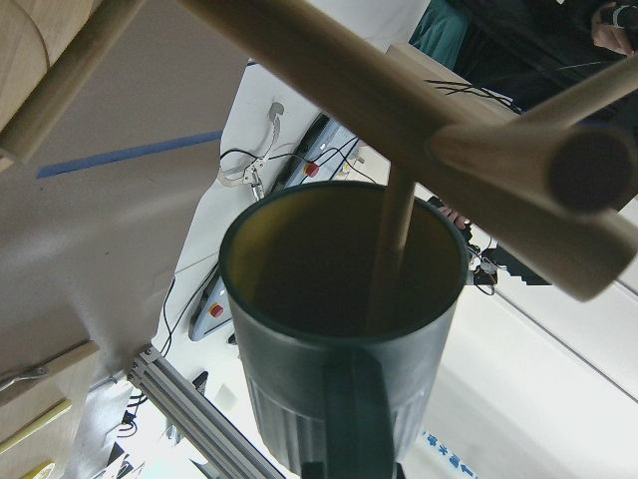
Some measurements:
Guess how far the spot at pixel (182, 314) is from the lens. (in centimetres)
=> I'd estimate 100.2 centimetres.
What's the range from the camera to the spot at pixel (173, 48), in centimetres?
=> Depth: 35.3 centimetres.
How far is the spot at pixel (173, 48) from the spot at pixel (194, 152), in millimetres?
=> ~124 millimetres
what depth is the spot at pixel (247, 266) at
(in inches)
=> Its depth is about 6.3 inches.
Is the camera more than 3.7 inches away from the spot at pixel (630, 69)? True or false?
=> true
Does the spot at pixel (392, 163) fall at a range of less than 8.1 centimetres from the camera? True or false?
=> false
